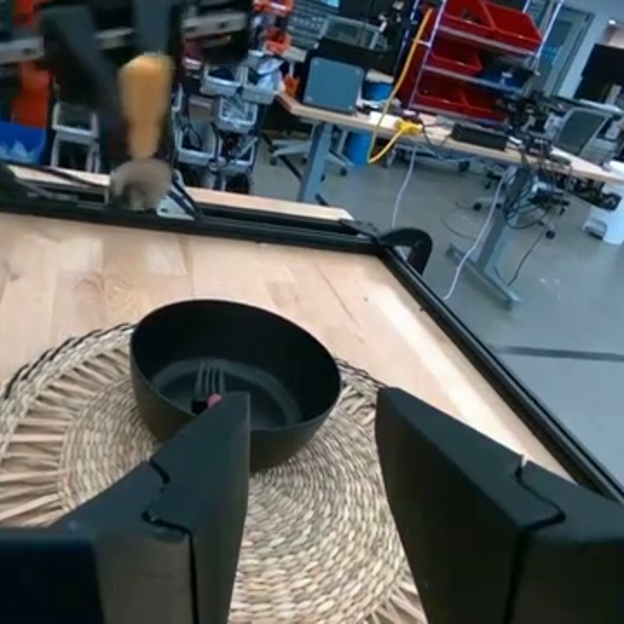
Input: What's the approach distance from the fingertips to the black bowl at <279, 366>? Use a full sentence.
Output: The along-axis distance from the fingertips to the black bowl at <279, 366> works out to 13.4 in.
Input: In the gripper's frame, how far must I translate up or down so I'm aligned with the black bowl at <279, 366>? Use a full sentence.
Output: The up/down move of the end effector in its own frame that lines it up with the black bowl at <279, 366> is 6.1 in down.
